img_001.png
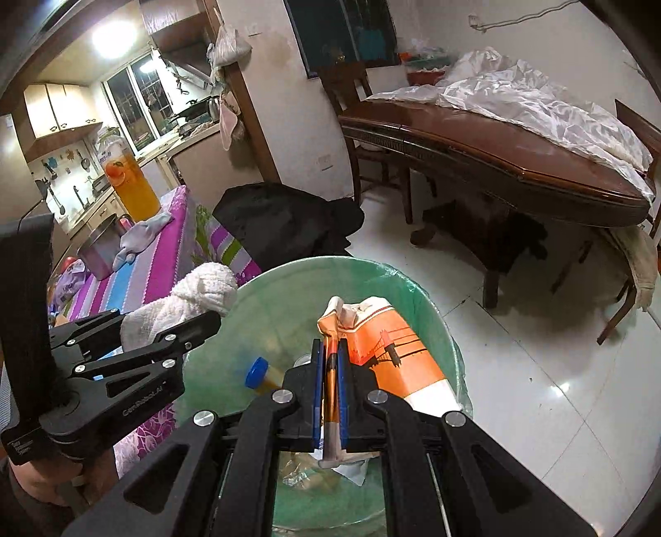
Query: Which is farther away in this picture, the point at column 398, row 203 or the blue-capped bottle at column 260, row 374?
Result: The point at column 398, row 203.
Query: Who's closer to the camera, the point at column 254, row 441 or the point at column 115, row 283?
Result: The point at column 254, row 441.
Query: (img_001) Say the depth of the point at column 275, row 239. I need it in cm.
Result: 124.9 centimetres.
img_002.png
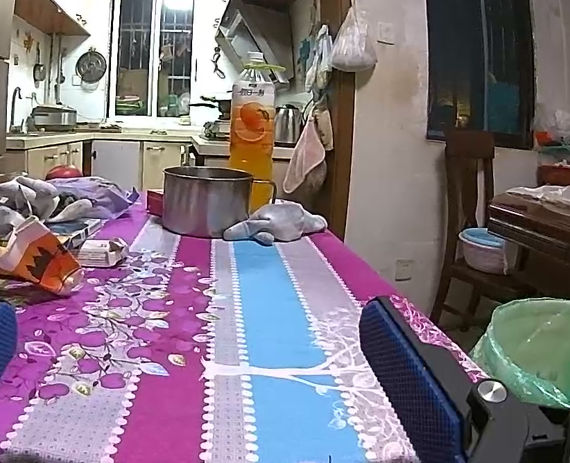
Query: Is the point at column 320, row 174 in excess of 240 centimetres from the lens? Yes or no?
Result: No.
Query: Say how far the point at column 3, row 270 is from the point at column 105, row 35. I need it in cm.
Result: 368.2 centimetres.
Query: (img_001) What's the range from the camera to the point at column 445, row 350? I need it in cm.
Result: 17.0 centimetres.
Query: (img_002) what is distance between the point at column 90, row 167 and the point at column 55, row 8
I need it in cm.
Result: 128.4 centimetres.
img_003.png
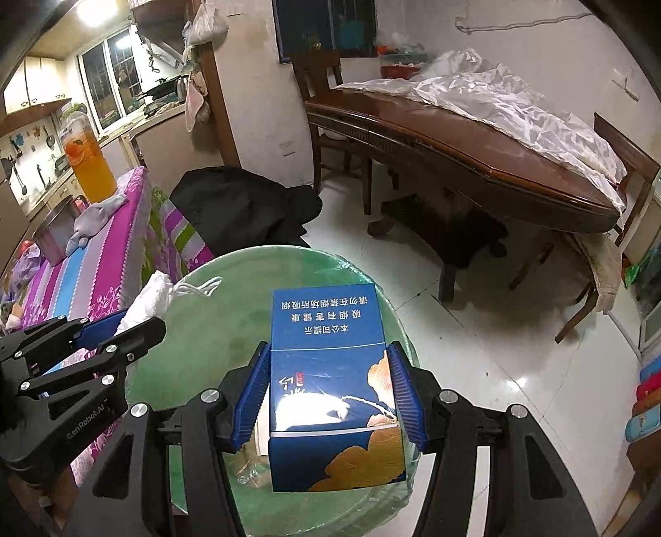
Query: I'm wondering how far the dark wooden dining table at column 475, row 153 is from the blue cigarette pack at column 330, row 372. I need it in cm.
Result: 41.7 centimetres.
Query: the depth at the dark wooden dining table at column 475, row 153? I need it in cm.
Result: 33.2 centimetres.
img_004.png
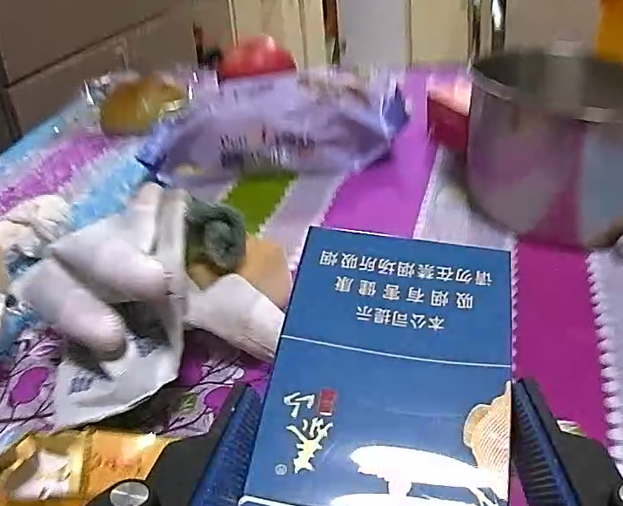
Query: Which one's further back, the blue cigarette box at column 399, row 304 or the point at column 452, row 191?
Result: The point at column 452, row 191.
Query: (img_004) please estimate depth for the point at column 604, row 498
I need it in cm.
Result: 7.0 centimetres.
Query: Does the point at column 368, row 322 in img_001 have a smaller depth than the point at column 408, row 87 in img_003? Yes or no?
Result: Yes.
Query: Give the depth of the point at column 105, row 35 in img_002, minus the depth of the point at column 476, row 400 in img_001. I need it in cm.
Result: 251.7 centimetres.
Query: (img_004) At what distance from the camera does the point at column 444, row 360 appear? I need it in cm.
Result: 11.7 centimetres.
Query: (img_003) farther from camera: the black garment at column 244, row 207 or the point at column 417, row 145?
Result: The black garment at column 244, row 207.
